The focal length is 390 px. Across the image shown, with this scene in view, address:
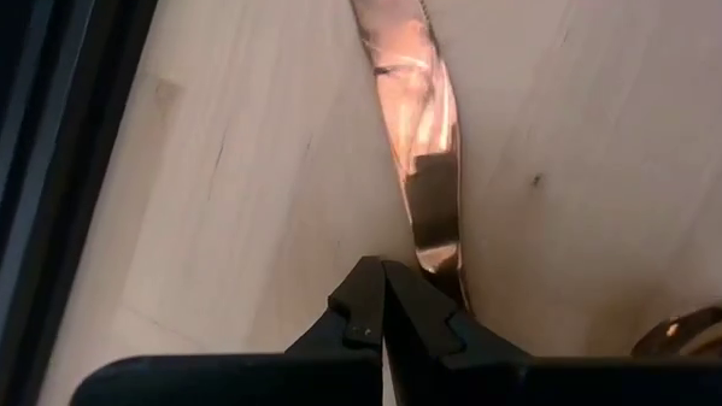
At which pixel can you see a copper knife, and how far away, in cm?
[430, 170], 9.2 cm

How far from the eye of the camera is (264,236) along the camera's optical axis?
0.104 m

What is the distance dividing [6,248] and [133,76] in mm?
67

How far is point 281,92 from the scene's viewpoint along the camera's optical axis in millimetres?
101

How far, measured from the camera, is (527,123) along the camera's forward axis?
0.089 m

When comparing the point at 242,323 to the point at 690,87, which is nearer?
the point at 690,87

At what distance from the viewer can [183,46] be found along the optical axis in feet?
0.347

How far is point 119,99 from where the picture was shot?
0.111 m

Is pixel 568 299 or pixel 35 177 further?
pixel 35 177

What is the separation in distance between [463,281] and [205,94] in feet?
0.272

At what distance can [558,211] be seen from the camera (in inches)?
3.48

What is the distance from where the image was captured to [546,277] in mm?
90

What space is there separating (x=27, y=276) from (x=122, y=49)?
7.5cm

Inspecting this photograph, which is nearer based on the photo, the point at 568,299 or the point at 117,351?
the point at 568,299

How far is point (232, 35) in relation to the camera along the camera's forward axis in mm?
103

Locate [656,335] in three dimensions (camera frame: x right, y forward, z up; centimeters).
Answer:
(6.5, 8.6, -2.9)

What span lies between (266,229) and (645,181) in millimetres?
89

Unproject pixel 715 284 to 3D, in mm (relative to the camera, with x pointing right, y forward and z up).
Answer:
(75, 83, -17)
